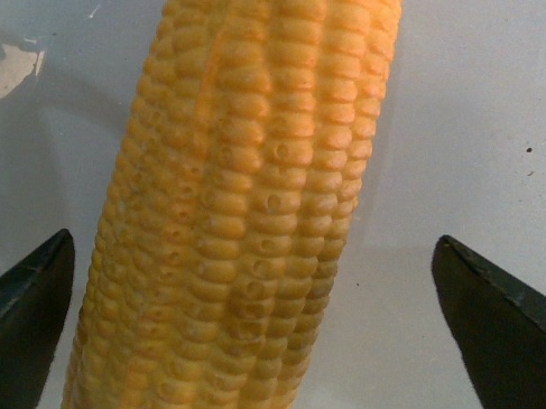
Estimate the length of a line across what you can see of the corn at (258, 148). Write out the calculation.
Real span ~ 4.2 cm
Edge pixels: (132, 113), (360, 177)
Span in pixels = sqrt((360 - 132)**2 + (177 - 113)**2) = 237 px
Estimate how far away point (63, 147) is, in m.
0.12
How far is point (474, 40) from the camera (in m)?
0.11
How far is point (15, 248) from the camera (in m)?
0.13
